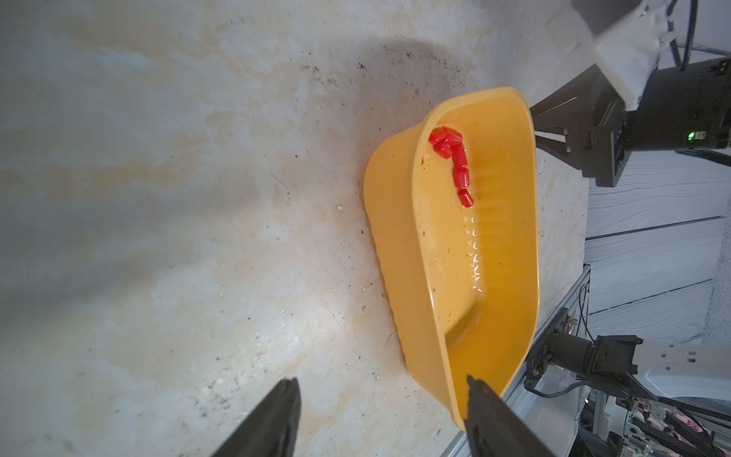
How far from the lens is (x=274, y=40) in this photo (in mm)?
140

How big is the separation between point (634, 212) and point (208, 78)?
0.915m

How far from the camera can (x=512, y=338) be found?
10.40 inches

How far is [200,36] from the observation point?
120 millimetres

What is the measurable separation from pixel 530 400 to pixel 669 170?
0.672 metres

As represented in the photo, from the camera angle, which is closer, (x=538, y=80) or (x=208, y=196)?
(x=208, y=196)

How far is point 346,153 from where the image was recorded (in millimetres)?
177

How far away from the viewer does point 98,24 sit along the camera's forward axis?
10.1cm

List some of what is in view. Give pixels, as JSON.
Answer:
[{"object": "box", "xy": [395, 237]}]

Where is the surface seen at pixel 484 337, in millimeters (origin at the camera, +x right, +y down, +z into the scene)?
(124, 102, 281)

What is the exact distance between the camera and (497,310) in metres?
0.287

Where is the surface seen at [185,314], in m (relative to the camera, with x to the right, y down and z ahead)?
(-0.095, 0.036, 0.129)

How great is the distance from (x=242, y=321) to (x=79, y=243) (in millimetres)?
76

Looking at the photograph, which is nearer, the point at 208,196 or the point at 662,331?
the point at 208,196

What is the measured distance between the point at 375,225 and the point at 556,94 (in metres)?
0.219

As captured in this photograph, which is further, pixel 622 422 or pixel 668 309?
pixel 622 422

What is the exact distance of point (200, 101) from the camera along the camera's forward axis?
123 millimetres

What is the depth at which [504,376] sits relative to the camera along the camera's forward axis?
0.788ft
